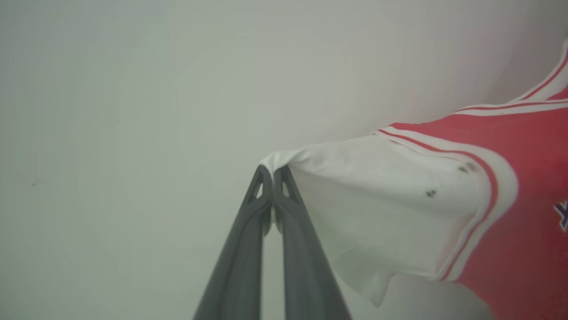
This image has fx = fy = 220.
range to pixel 147,46 (metres) ... 0.27
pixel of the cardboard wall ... not in the image
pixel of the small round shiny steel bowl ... not found
plain pale wall position in the image ... 133,111
